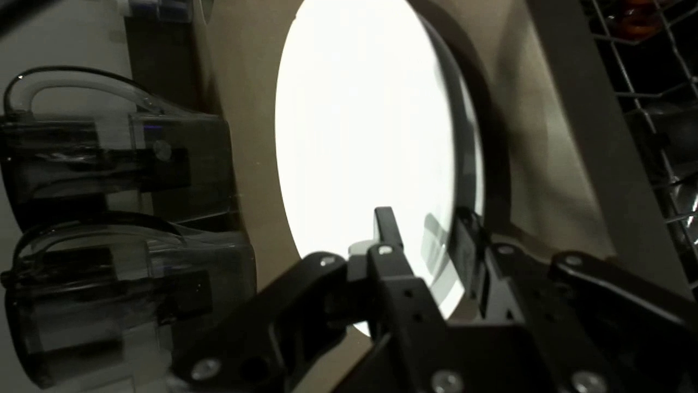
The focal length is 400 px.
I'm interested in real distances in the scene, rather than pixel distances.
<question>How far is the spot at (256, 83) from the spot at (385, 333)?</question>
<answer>Measured in 3D, the distance from the spot at (256, 83) to the spot at (385, 333) is 395 millimetres.</answer>
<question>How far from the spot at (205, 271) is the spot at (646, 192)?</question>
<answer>The spot at (646, 192) and the spot at (205, 271) are 480 millimetres apart.</answer>
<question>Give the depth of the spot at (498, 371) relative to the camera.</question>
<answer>The spot at (498, 371) is at a depth of 82 millimetres.</answer>
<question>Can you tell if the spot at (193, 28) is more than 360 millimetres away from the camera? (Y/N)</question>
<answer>Y</answer>
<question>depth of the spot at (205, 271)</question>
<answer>The distance from the camera to the spot at (205, 271) is 515 millimetres.</answer>
